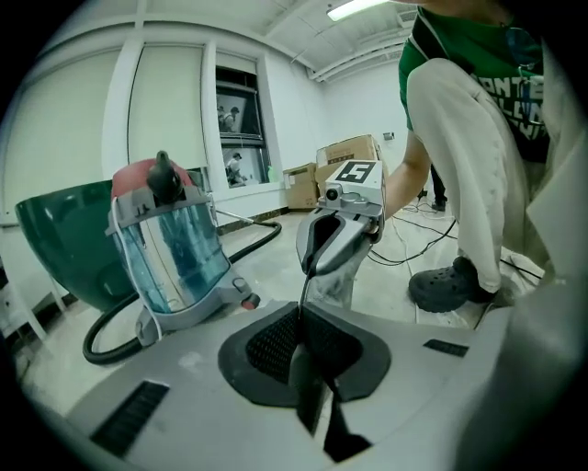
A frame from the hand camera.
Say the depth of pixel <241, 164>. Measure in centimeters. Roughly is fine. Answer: 166 cm.
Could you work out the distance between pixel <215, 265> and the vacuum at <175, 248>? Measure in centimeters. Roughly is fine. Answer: 12 cm.
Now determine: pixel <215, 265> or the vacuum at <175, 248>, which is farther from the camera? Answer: Pixel <215, 265>.
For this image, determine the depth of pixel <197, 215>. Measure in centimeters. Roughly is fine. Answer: 31 cm.
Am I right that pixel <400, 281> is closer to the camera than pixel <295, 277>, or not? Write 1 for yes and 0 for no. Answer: 1
